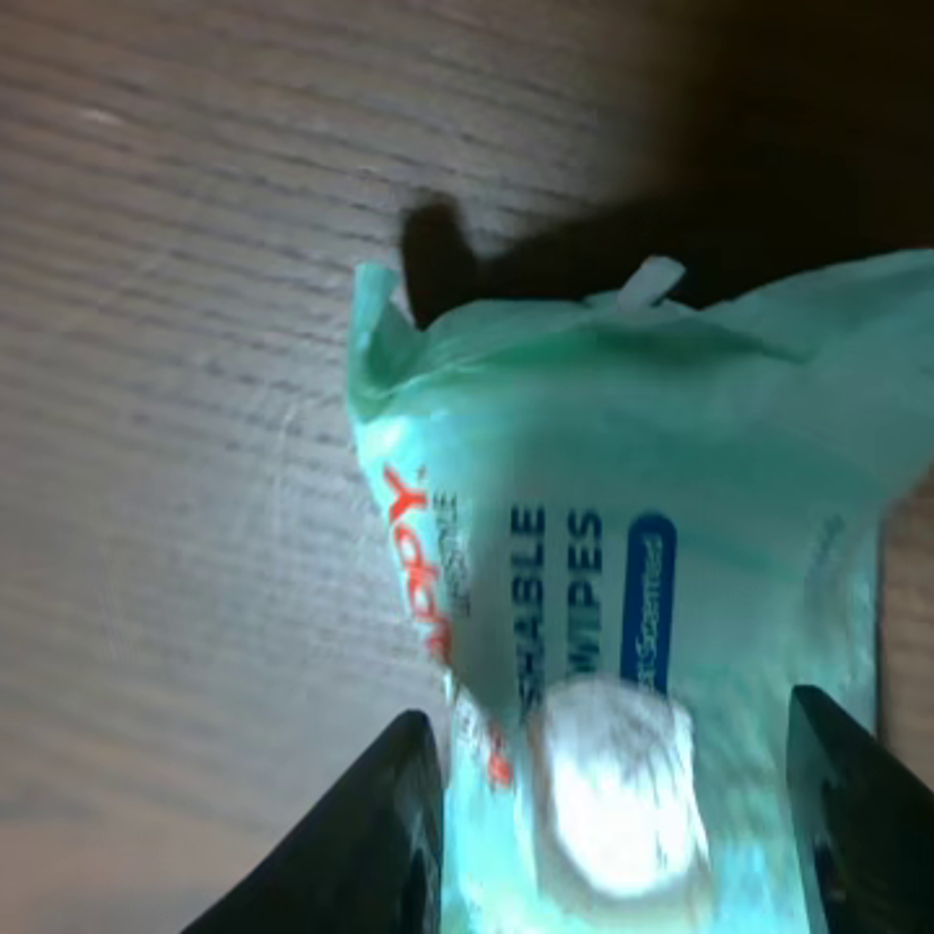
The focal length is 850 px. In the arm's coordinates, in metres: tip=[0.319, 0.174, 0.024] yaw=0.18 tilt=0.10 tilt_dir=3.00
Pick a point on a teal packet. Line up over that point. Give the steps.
Teal packet: pixel (639, 455)
Spot straight below the gripper: (587, 772)
Offset right in the image: about 0.005 m
Offset up in the image: about 0.033 m
Image right, in the arm's axes = (cos(yaw), sin(yaw)) = (cos(0.18), sin(0.18)) = (0.984, 0.179)
Image up, in the arm's axes = (-sin(yaw), cos(yaw)) = (-0.179, 0.984)
Move = offset right * image right + offset up * image up = 0.005 * (0.984, 0.179) + 0.033 * (-0.179, 0.984) = (-0.001, 0.033) m
Target = tip + move = (0.319, 0.174) + (-0.001, 0.033) = (0.318, 0.207) m
Distance to move = sqrt((-0.001)^2 + 0.033^2) = 0.033 m
Lined up already (within 0.02 m)? 0.033 >= 0.02, so no
